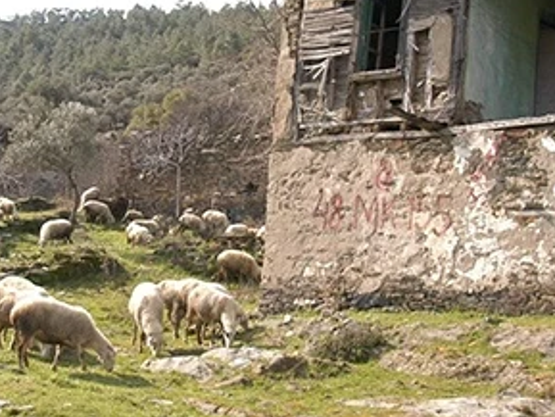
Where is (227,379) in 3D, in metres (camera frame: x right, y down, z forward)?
(-0.53, 1.79, 11.20)

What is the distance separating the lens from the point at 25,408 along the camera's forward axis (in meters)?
8.50

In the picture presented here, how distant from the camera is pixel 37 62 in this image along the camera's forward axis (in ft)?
214

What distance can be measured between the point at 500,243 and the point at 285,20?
5853 mm

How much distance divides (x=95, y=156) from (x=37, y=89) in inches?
738

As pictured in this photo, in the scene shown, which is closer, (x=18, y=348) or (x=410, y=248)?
(x=18, y=348)

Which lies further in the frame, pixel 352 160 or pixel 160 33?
pixel 160 33

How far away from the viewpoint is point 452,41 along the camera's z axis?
52.3 ft

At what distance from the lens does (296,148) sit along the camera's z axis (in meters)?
17.4

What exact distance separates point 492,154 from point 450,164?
70cm

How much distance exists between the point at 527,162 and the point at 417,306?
259 centimetres

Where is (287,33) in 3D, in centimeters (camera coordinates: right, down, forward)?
(16, -296, 1811)

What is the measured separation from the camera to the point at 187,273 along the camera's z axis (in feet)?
72.5

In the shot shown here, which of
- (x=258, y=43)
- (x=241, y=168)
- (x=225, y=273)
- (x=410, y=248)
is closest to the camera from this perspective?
(x=410, y=248)

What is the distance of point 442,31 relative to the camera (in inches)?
632

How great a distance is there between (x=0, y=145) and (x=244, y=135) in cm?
943

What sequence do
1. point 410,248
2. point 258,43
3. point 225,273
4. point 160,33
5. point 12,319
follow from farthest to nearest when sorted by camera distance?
point 160,33 > point 258,43 > point 225,273 > point 410,248 > point 12,319

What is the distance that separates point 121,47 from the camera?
213ft

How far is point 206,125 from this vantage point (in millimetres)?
37739

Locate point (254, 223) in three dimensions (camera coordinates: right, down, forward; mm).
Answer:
(-680, 450, 31342)

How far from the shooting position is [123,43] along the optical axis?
218ft

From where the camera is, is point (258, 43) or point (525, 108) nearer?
point (525, 108)

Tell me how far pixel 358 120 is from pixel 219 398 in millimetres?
7544
